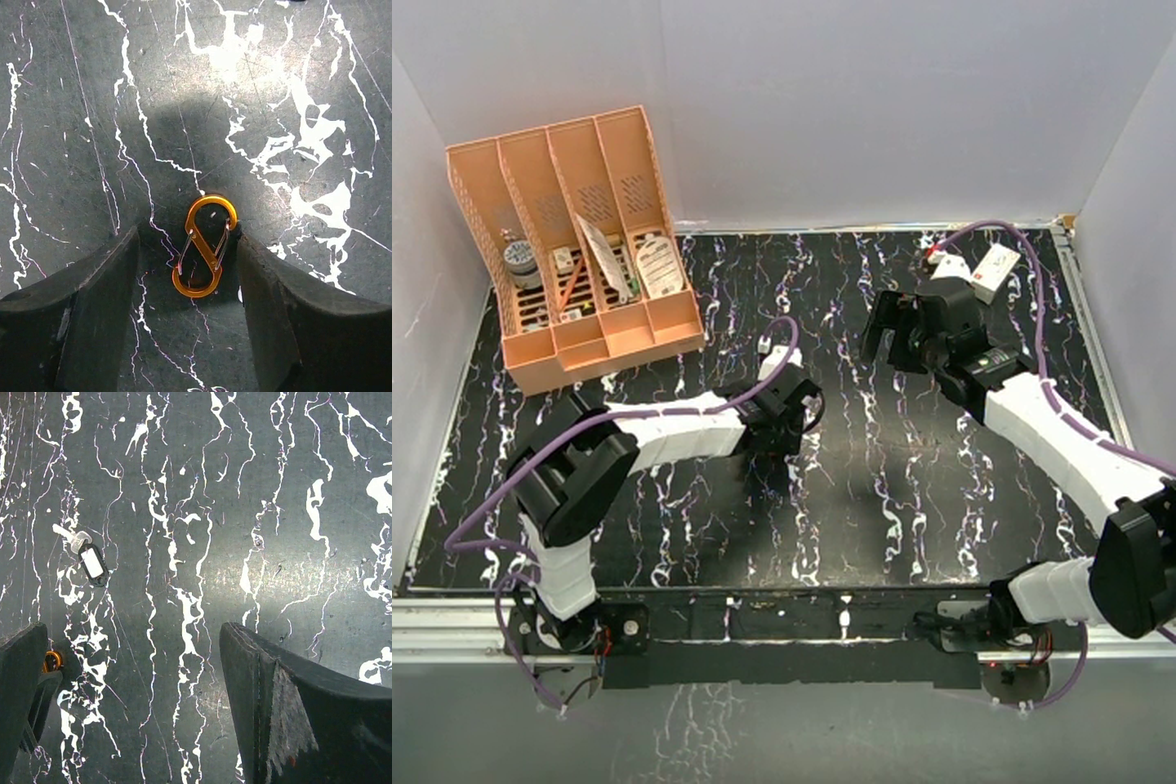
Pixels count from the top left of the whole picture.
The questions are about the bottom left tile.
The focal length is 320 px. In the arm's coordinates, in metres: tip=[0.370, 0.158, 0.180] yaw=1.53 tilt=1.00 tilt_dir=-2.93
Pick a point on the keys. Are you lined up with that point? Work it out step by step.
Keys: pixel (90, 560)
Spot straight below the gripper: (199, 620)
Offset right in the image ≈ -0.113 m
Offset up in the image ≈ 0.062 m
Image right, in the arm's axes = (cos(yaw), sin(yaw)) = (cos(1.53), sin(1.53)) = (0.041, 0.999)
Image up, in the arm's axes = (-sin(yaw), cos(yaw)) = (-0.999, 0.041)
Move = offset right × image right + offset up × image up = -0.113 × (0.041, 0.999) + 0.062 × (-0.999, 0.041) = (-0.067, -0.110) m
New position = tip + move = (0.370, 0.158) + (-0.067, -0.110) = (0.303, 0.048) m
Distance to move = √((-0.067)² + (-0.110)²) = 0.129 m
Lined up (within 0.02 m)? 0.129 ≥ 0.02, so no
